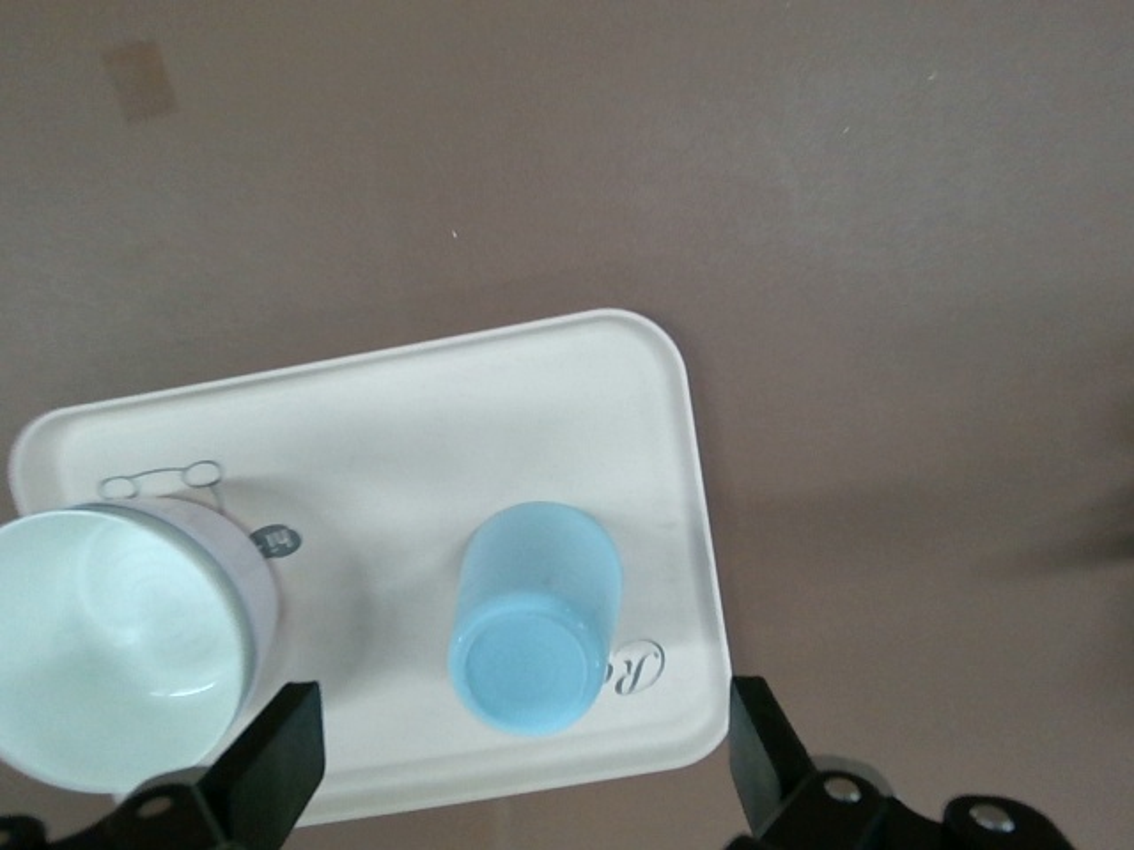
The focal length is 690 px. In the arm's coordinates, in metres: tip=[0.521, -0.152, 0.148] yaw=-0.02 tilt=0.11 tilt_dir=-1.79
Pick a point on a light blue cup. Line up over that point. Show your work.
Light blue cup: pixel (541, 571)
Spot straight below the gripper: (556, 510)
Gap right in the picture ≈ -0.004 m
Gap up in the picture ≈ -0.008 m
Picture right, in the arm's axes = (cos(yaw), sin(yaw)) = (cos(-0.02), sin(-0.02)) = (1.000, -0.020)
Picture up, in the arm's axes = (-sin(yaw), cos(yaw)) = (0.020, 1.000)
Move = gap right × picture right + gap up × picture up = -0.004 × (1.000, -0.020) + (-0.008) × (0.020, 1.000) = (-0.004, -0.008) m
Target = tip + move = (0.521, -0.152) + (-0.004, -0.008) = (0.517, -0.160) m
Distance to move = √((-0.004)² + (-0.008)²) = 0.009 m
Lined up before moving (within 0.02 m)? 0.009 < 0.02, so yes
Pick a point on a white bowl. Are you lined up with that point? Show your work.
White bowl: pixel (139, 602)
Spot straight below the gripper: (556, 510)
Gap right in the picture ≈ -0.189 m
Gap up in the picture ≈ -0.038 m
Picture right, in the arm's axes = (cos(yaw), sin(yaw)) = (cos(-0.02), sin(-0.02)) = (1.000, -0.020)
Picture up, in the arm's axes = (-sin(yaw), cos(yaw)) = (0.020, 1.000)
Move = gap right × picture right + gap up × picture up = -0.189 × (1.000, -0.020) + (-0.038) × (0.020, 1.000) = (-0.190, -0.034) m
Target = tip + move = (0.521, -0.152) + (-0.190, -0.034) = (0.331, -0.186) m
Distance to move = √((-0.190)² + (-0.034)²) = 0.193 m
Lined up (within 0.02 m)? 0.193 ≥ 0.02, so no
